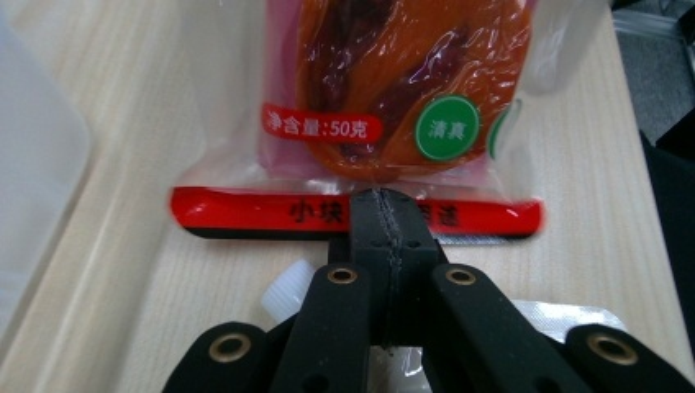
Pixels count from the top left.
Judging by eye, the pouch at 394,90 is 9.8 centimetres from the camera.
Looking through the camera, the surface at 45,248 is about 9.8 centimetres away.
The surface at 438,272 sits 7.1 centimetres from the camera.
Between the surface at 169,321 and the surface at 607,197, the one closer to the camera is the surface at 169,321.
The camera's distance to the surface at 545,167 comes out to 12.9 centimetres.
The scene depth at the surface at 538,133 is 13.5 centimetres.
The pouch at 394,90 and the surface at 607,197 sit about 9.1 centimetres from each other.
